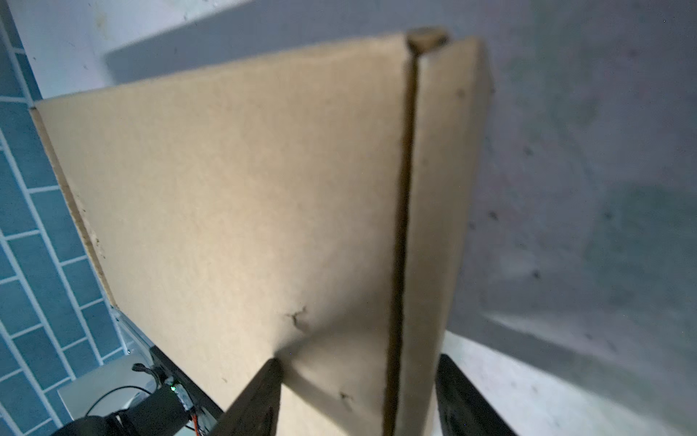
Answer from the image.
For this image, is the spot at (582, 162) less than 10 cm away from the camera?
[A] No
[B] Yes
B
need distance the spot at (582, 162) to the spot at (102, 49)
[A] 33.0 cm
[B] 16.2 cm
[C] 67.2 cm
A
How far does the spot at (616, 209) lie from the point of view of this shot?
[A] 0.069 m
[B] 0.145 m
A
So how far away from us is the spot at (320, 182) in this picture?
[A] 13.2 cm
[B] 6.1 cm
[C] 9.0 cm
B
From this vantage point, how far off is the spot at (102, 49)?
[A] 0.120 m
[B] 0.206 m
B
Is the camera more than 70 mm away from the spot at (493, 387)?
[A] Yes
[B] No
A
